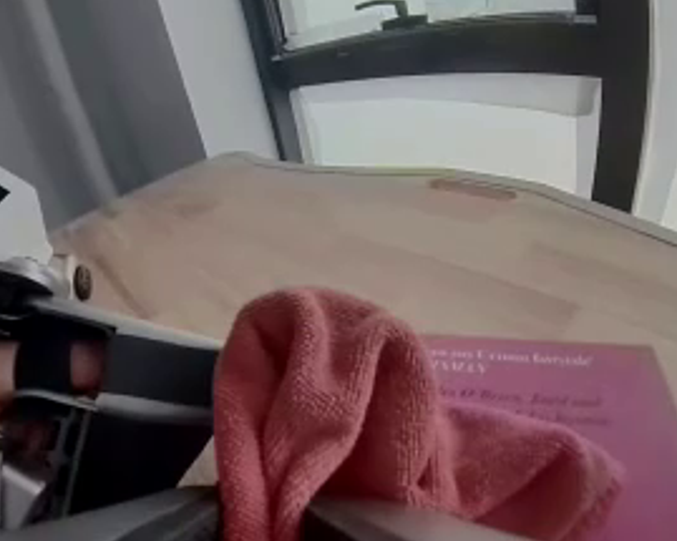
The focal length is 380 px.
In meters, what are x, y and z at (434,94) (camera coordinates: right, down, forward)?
(0.228, -0.404, 0.856)

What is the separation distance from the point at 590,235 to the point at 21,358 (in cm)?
43.1

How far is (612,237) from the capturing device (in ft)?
1.111

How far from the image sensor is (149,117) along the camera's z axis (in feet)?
3.795

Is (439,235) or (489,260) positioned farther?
(439,235)

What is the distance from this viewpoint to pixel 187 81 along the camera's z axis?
911mm

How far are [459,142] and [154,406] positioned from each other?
914mm

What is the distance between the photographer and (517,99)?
0.731 meters

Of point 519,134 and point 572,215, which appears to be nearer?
point 572,215

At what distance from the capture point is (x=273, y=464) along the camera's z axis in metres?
0.091

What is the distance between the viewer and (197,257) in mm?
440

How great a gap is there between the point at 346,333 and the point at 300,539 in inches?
2.19

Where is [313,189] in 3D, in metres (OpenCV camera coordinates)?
(-0.036, -0.121, 0.568)

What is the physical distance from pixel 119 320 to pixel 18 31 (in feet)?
6.012

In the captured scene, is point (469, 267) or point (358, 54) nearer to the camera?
point (469, 267)

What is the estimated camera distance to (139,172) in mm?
1447

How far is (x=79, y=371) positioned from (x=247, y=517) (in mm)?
71

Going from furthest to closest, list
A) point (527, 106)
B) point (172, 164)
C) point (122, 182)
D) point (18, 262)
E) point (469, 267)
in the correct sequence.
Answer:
1. point (122, 182)
2. point (172, 164)
3. point (527, 106)
4. point (469, 267)
5. point (18, 262)

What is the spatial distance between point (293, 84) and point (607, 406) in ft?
3.821

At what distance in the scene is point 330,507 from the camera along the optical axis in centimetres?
8.7

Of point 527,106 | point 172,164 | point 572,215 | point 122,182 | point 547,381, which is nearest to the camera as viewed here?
point 547,381

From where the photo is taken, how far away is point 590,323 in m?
0.251

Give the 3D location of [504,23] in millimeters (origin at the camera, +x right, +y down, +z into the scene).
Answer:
(317, -448, 634)
